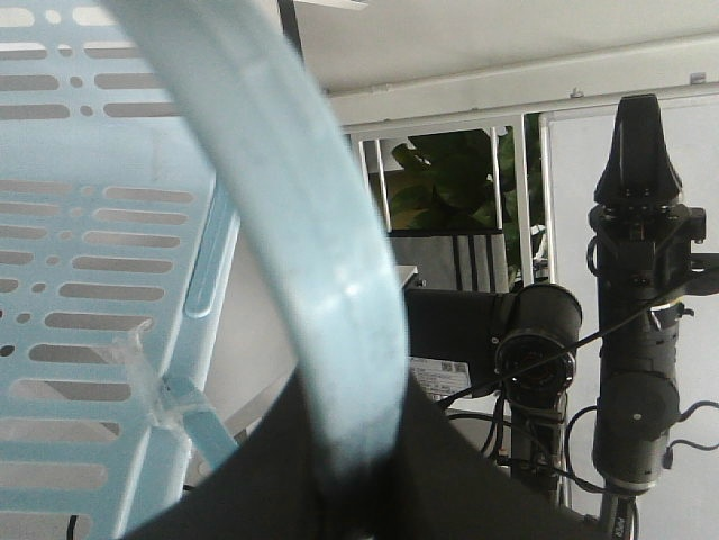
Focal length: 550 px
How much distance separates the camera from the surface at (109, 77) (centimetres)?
Around 30.3 centimetres.
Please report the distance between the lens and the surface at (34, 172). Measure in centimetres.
Around 32.1 centimetres.
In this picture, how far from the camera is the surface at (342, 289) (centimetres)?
Around 7.3 centimetres.
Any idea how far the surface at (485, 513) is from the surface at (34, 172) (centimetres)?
Around 33.2 centimetres.
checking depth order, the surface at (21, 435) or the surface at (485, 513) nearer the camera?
The surface at (485, 513).
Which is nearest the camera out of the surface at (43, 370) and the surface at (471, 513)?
The surface at (471, 513).
